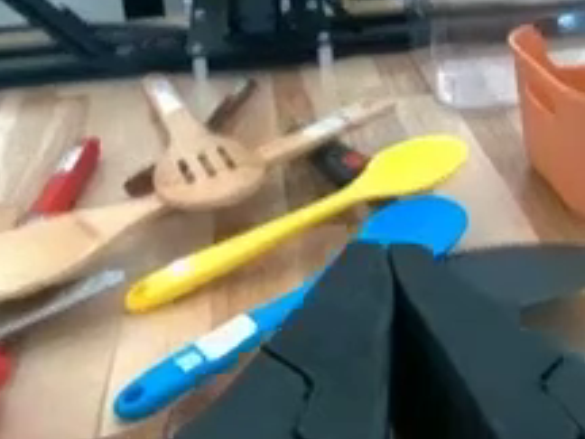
<question>Tell me how far into the scene the surface at 253,245 sits, measured from the camera. A rough figure will do.</question>
<answer>45 cm.</answer>
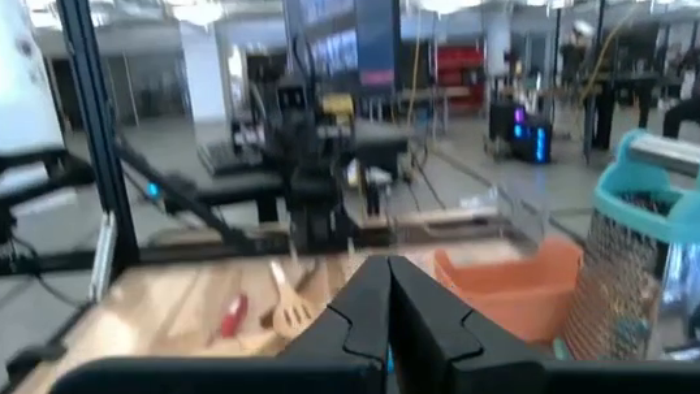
<question>Tell me how far into the scene the surface at 415,37 sits, measured from the camera. A rough figure will do.</question>
<answer>523 cm.</answer>
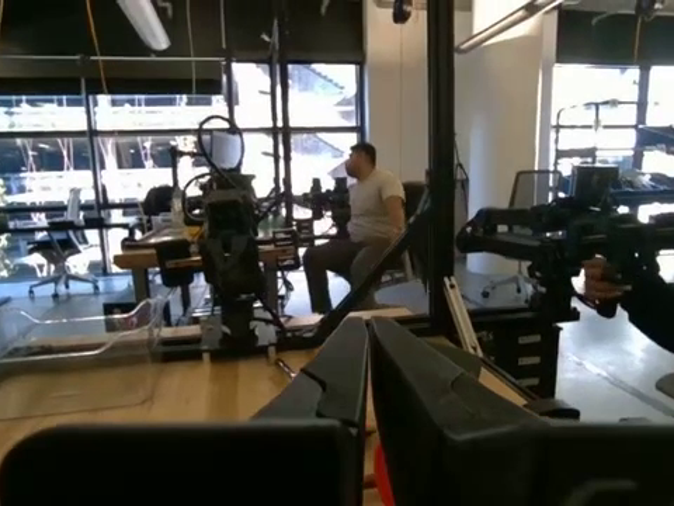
<question>Tell me how far into the scene the surface at 267,374 sits, measured from the camera. A rough figure will do.</question>
<answer>68 cm.</answer>
